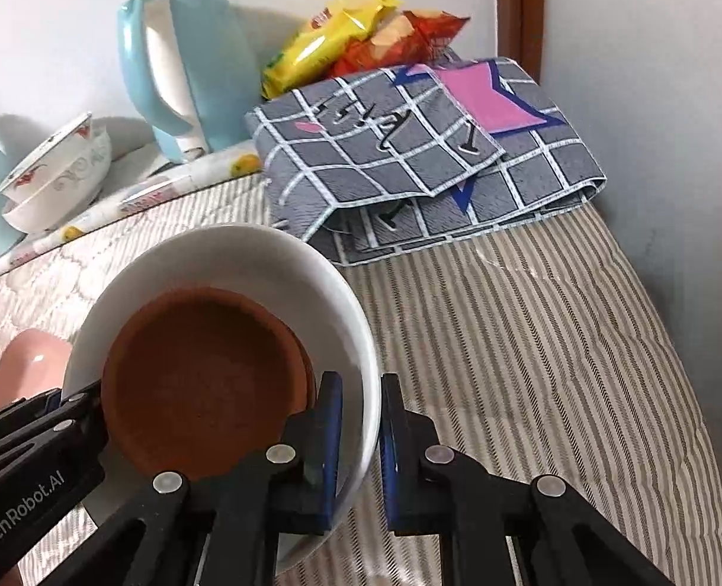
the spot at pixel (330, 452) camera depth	81 millimeters
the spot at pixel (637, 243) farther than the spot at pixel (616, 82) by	60 millimeters
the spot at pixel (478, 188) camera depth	266 millimeters
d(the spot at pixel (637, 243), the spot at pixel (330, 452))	439 millimeters
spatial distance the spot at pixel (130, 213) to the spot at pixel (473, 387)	378 millimeters
